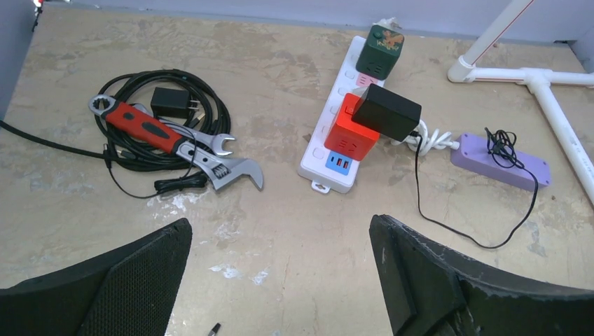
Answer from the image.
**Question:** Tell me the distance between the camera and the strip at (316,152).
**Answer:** 42.4 centimeters.

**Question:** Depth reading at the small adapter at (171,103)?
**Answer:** 41.9 centimeters.

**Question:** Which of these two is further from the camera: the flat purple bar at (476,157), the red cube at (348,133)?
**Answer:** The flat purple bar.

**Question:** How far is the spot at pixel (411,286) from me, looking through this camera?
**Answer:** 10.2 centimeters.

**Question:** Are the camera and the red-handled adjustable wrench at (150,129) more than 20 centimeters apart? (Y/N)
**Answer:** Y.

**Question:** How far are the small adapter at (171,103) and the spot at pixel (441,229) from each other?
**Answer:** 43.0 centimeters.

